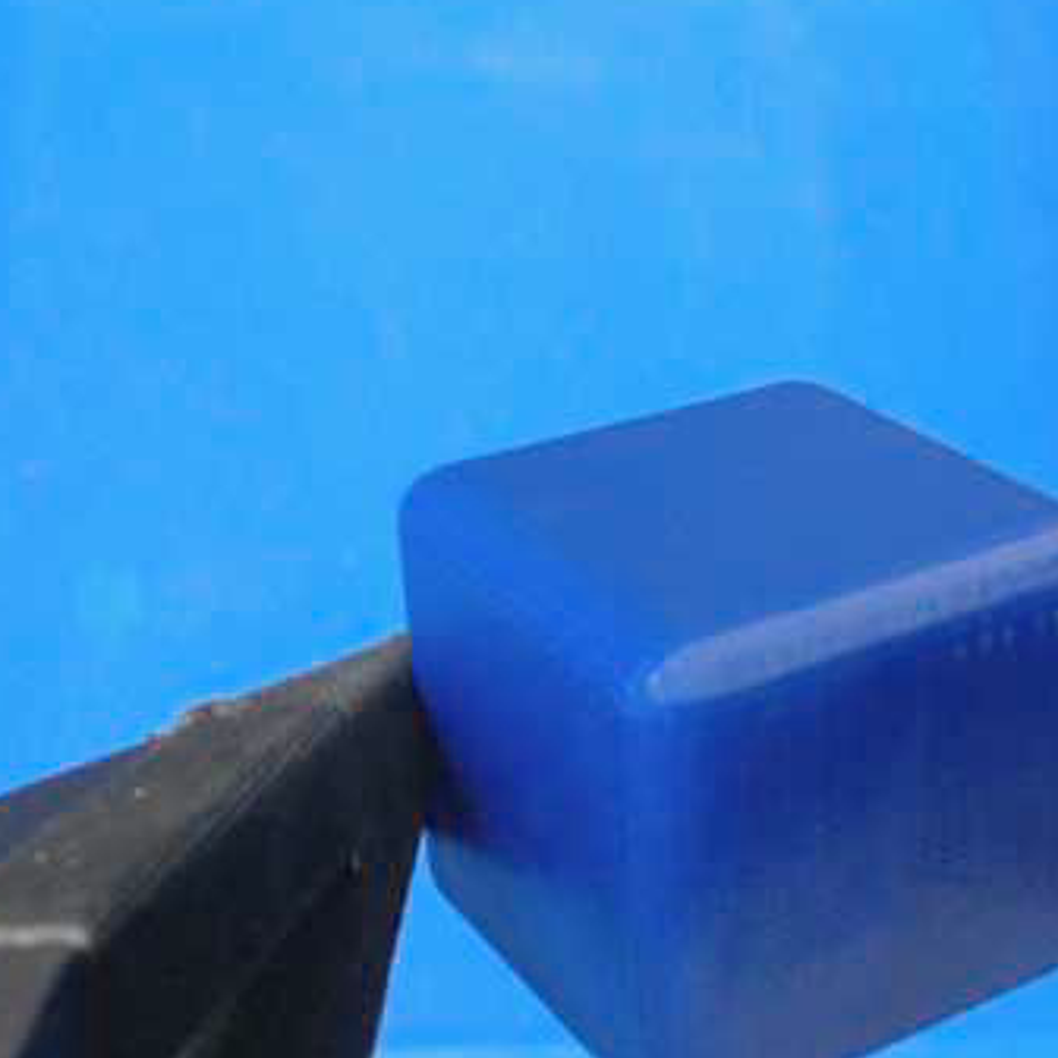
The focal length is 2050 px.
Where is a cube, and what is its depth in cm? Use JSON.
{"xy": [760, 738], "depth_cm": 11.9}
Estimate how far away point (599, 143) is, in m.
0.440
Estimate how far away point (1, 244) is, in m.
0.399
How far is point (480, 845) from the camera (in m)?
0.145
